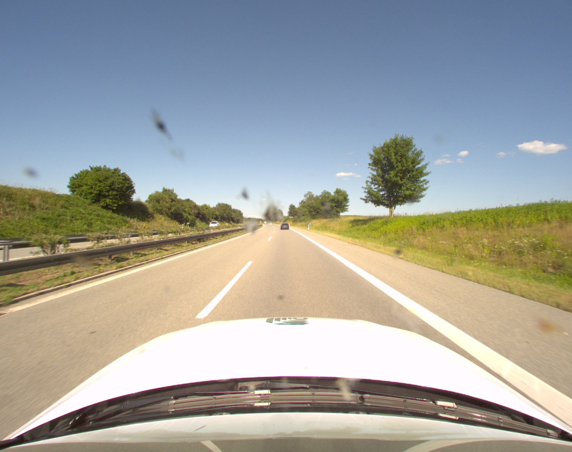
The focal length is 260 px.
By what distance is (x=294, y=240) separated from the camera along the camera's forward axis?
22363 mm

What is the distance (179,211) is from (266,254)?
53.9 meters

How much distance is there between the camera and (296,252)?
44.7ft

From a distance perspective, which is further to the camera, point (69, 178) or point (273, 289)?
point (69, 178)

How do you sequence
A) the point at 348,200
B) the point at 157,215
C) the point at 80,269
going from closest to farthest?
the point at 80,269 < the point at 157,215 < the point at 348,200

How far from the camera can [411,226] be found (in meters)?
21.1

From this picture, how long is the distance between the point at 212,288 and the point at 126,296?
1.81 metres

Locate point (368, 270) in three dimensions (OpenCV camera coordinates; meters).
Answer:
(2.59, 1.36, 8.11)

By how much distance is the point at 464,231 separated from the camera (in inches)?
598

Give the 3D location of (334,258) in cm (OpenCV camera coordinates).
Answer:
(205, 134, 1090)

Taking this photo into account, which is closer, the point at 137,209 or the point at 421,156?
the point at 421,156

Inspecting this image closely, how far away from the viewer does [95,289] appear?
632cm

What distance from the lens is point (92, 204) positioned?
36.8 meters

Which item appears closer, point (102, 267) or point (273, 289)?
point (273, 289)

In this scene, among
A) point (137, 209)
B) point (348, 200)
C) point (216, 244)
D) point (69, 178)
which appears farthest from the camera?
point (348, 200)

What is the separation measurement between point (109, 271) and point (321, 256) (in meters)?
8.02

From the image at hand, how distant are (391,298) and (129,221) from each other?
4487 centimetres

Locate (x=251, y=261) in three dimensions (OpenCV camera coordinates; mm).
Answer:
(-1406, 1416, 10428)

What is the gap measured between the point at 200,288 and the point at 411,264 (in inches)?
272

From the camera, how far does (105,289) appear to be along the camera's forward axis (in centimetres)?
635

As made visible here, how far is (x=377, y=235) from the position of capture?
24.9 metres

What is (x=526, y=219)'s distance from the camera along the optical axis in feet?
42.0

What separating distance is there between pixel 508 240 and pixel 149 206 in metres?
55.5
